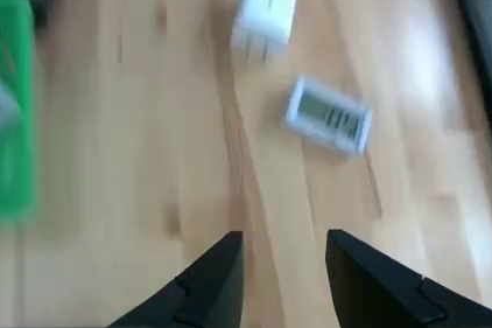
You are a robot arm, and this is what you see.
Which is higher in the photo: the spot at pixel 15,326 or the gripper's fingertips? the gripper's fingertips
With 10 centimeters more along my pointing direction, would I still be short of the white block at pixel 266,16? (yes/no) yes
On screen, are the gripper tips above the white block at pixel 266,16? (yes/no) no
